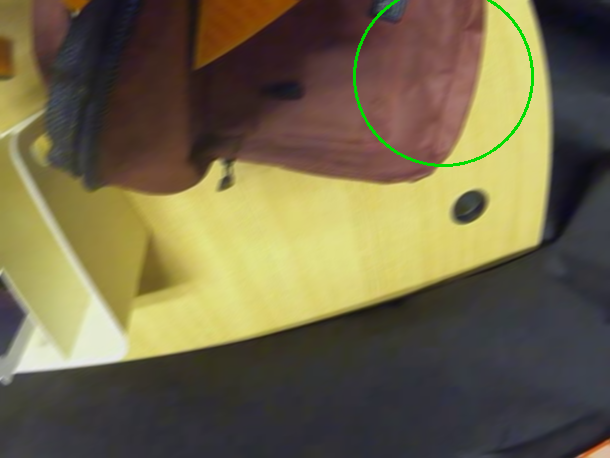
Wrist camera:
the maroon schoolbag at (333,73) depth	31.0 centimetres
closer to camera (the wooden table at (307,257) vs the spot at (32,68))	The spot at (32,68)
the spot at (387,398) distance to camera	39.9 centimetres
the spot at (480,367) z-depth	40.1 centimetres
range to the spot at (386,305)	58.5 centimetres
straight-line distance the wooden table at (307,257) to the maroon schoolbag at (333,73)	29.2 centimetres
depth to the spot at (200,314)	56.7 centimetres
